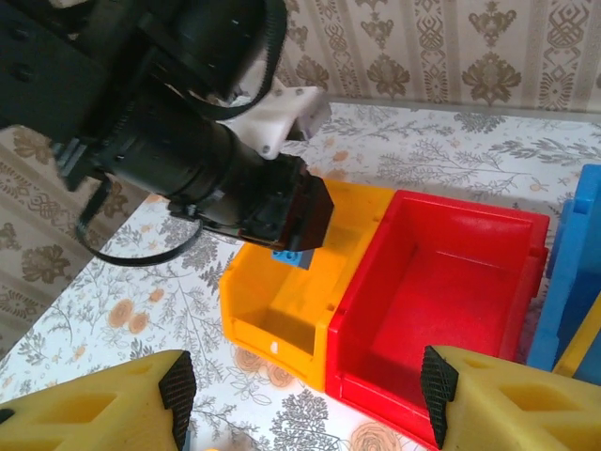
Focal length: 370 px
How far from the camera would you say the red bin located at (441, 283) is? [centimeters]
34.2

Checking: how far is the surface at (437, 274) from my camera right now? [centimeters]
34.8

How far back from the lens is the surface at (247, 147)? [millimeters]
240

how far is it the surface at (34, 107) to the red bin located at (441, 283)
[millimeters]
324

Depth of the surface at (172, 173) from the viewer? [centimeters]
19.4

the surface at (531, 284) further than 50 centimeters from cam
nope

